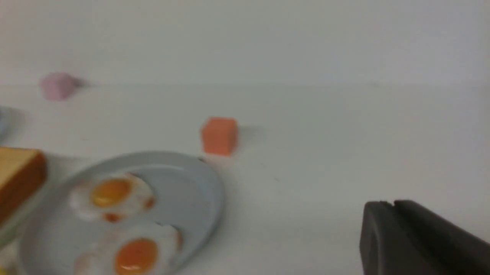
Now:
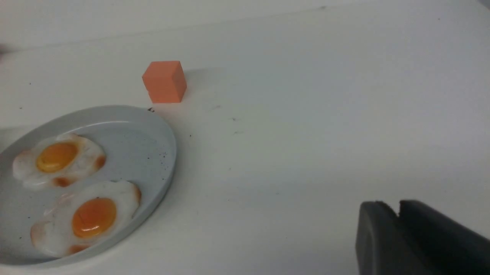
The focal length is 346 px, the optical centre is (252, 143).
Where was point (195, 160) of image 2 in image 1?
[237, 214]
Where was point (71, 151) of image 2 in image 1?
[124, 189]
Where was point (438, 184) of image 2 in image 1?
out of view
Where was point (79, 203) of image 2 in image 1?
[125, 240]
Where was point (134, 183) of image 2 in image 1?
[178, 228]
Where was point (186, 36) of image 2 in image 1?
[242, 93]
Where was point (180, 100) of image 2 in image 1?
[229, 152]
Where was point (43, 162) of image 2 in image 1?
[98, 196]
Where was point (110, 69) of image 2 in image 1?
[169, 116]
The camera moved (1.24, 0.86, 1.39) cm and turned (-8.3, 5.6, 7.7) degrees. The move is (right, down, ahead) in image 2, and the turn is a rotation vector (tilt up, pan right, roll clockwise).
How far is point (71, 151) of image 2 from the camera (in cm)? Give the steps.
Same point in image 1: (124, 189)
Lens distortion: small
Corrected for the turn = (124, 189) rotated by (8.3, -5.6, -7.7) degrees = (90, 159)
Shift in x = 90 - 71 = 19 px
Pixels from centre = 90 - 252 = -162 px
Depth = (focal length * move right - pixels from centre * move ahead) / shift = (346 * 1.24 - (-162) * 1.39) / 19 = (429.04 - (-225.18)) / 19 = 654.22 / 19 = 34.4 cm
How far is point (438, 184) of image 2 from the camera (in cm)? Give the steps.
Same point in image 1: out of view, so can't triangulate
Depth ~ 28.0 cm
